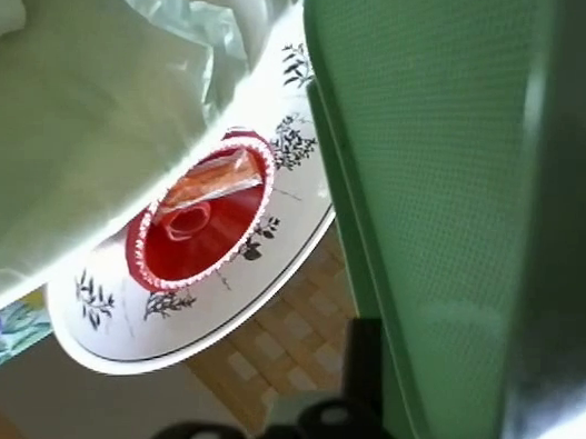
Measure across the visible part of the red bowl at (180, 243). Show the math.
Actual span ≈ 14.3 cm
Edges: (135, 280), (273, 157)
Span in pixels = √((273 - 135)² + (280 - 157)²) = 185 px
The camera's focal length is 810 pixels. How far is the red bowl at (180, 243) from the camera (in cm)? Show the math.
Distance = focal length × actual span / span in pixels = 810 × 14.3 / 185 = 62.6 cm
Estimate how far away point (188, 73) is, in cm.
29.0
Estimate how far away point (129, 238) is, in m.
0.593
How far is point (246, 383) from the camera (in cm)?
106.6
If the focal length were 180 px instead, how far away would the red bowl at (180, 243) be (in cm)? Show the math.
Distance = focal length × actual span / span in pixels = 180 × 14.3 / 185 = 13.9 cm
